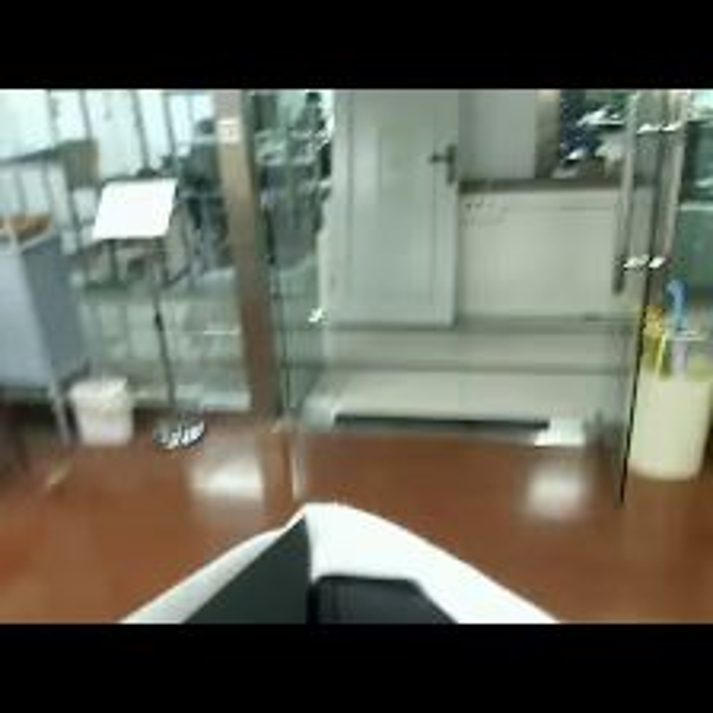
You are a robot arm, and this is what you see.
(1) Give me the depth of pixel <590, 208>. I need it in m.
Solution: 1.55
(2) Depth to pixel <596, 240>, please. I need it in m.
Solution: 1.56
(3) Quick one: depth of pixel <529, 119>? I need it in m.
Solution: 1.50
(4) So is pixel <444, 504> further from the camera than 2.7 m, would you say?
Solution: No.
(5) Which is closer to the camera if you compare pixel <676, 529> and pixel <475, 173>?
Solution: pixel <676, 529>
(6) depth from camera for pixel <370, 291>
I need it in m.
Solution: 1.73
